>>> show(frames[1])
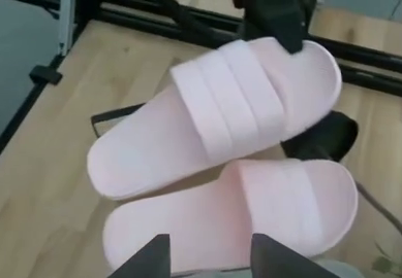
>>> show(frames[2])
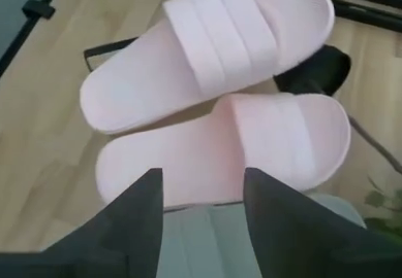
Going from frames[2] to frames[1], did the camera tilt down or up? Up
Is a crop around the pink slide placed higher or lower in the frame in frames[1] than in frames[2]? Lower
